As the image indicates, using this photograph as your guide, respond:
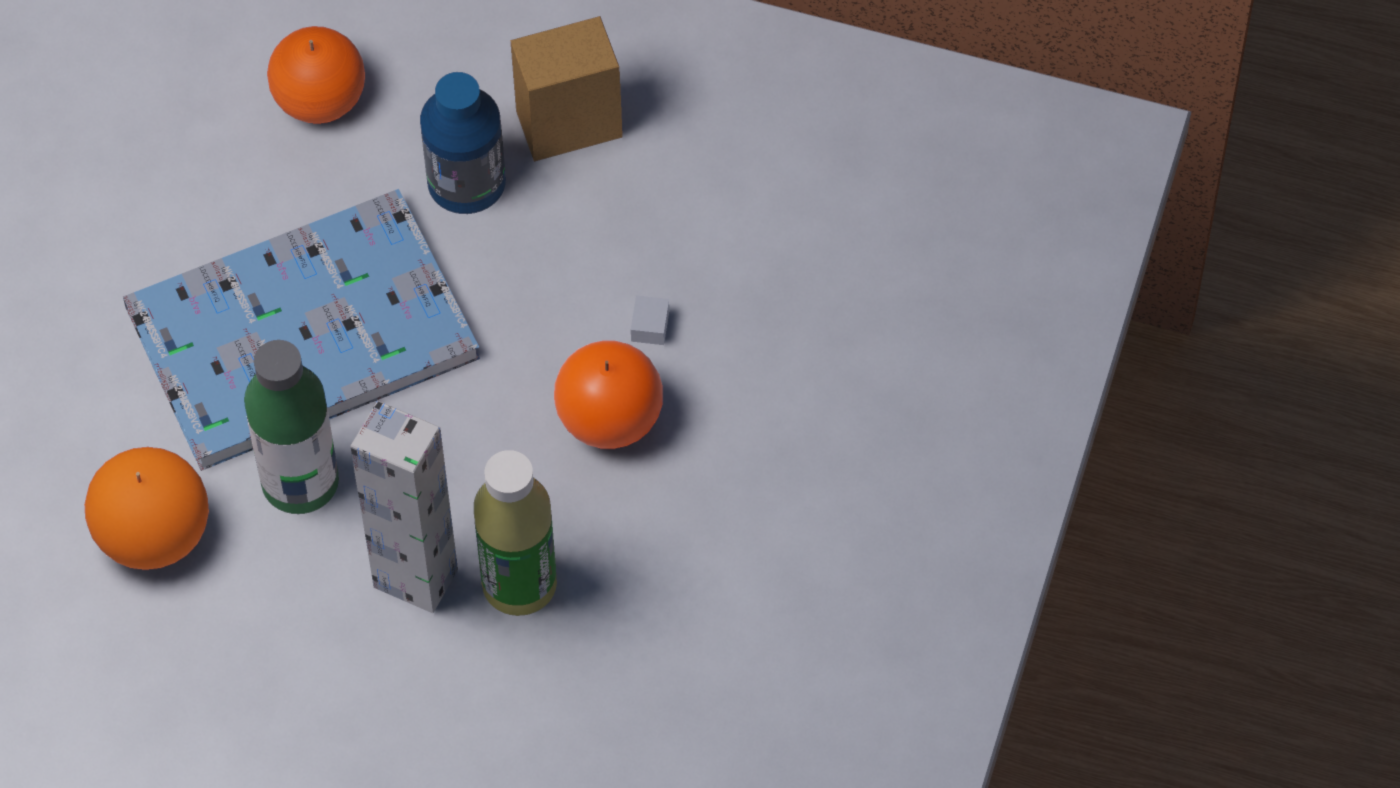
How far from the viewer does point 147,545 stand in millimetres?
2753

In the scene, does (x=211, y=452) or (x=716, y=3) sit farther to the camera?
(x=716, y=3)

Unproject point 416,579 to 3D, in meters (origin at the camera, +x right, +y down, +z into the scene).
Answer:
(-0.183, 0.119, 2.752)

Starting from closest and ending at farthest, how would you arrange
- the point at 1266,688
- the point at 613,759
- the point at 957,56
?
1. the point at 613,759
2. the point at 957,56
3. the point at 1266,688

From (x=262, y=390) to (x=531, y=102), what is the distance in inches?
12.30

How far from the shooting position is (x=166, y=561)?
2.771 m

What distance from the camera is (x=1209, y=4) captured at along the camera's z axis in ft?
10.448

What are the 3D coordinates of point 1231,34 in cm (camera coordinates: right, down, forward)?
(39.9, -27.0, 320.9)

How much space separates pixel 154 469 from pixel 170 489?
17mm

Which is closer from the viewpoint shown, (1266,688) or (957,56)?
(957,56)

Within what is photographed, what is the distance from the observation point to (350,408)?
2.862 m

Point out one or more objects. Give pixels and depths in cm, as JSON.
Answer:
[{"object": "block", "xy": [650, 320], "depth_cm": 287.6}, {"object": "bottle", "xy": [462, 145], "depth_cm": 286.6}]

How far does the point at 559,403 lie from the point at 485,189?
0.614 feet

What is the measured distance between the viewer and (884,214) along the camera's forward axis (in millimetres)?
2935

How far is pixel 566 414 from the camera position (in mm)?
2809

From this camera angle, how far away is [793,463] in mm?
2840

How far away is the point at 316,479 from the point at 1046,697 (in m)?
0.851

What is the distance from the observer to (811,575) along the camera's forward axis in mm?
2799
